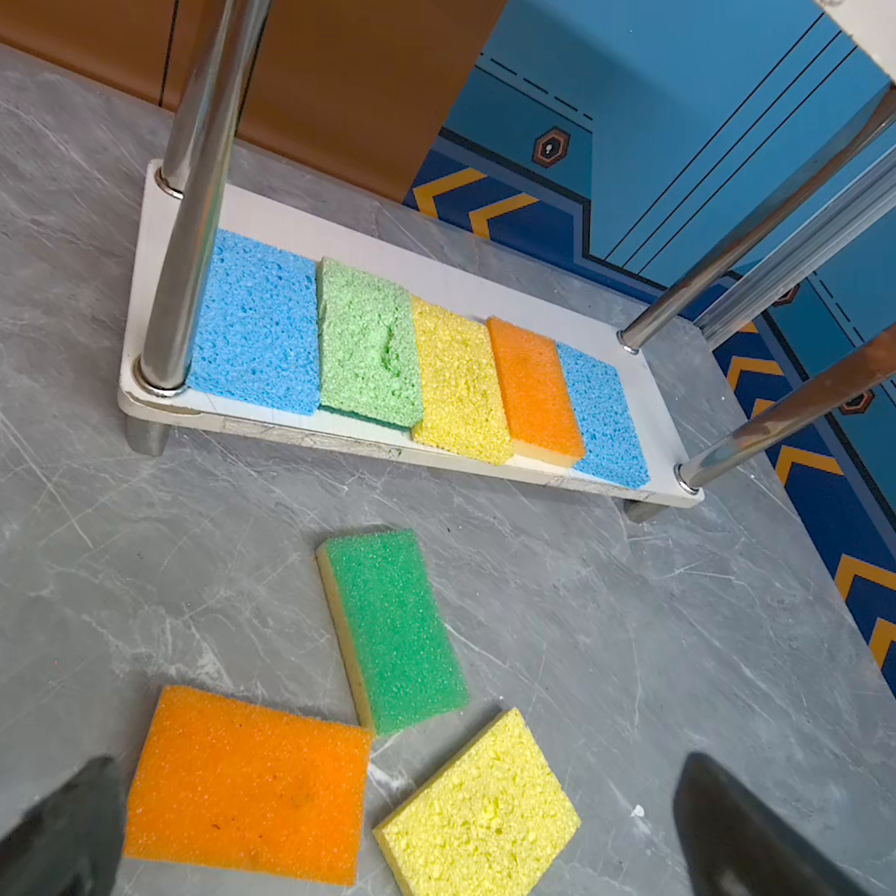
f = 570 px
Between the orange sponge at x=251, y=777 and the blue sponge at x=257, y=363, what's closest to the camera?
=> the orange sponge
